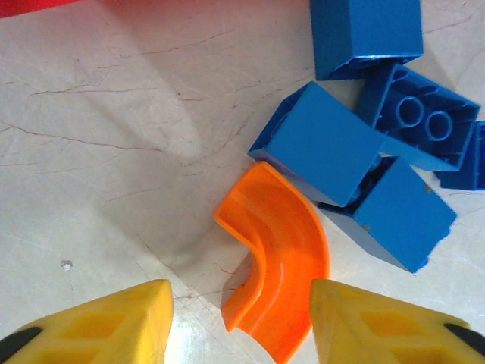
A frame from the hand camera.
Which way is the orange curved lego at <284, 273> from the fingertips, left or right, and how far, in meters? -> 0.019 m to the right
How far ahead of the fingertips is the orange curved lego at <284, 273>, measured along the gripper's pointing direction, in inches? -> about 1.2 in
